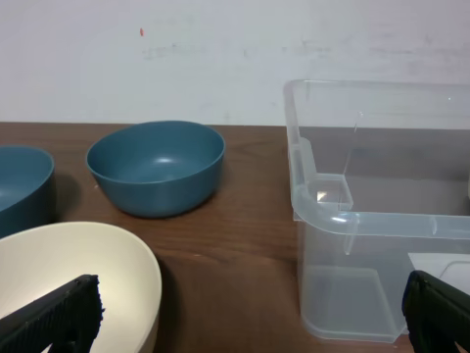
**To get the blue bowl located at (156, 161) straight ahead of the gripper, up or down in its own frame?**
down

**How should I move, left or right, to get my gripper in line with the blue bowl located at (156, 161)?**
left

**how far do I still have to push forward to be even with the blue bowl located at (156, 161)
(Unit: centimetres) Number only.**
36.4

